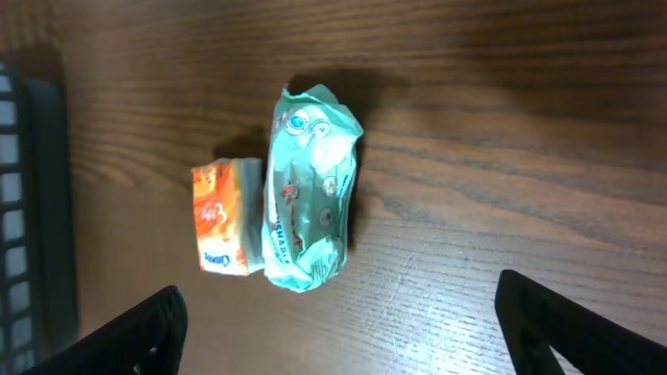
Where does the orange packet lie, in centimeters, relative to the point between the gripper's closed fingertips? Use camera axes x right, y up, z backward.
(-6.5, 3.8, -11.6)
Output the position of the teal wrapper minus the position of the fingertips, along camera axes x right, y up, z backward, in centimeters.
(-1.0, 4.3, -8.8)
